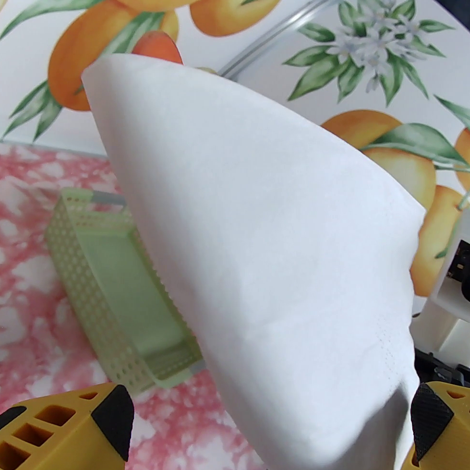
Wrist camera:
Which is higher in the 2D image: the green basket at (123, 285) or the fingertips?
the green basket at (123, 285)
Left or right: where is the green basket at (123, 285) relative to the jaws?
left
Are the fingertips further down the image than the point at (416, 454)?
no
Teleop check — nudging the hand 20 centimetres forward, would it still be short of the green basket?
yes
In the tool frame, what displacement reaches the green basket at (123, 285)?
left by 21.3 centimetres, then down by 18.9 centimetres, then forward by 34.4 centimetres
